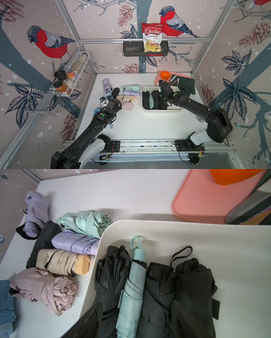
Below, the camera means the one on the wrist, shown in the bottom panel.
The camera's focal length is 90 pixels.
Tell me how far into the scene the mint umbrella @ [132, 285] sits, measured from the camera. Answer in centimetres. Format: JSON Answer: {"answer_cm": 17.6}
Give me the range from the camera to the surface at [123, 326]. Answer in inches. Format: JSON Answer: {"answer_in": 6.3}
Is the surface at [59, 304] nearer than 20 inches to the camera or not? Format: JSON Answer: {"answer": true}
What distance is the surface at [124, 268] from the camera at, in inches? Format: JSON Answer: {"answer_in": 7.3}
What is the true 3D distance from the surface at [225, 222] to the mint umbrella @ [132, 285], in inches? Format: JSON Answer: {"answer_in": 10.0}
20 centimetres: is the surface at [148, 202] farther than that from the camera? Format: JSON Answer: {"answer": true}
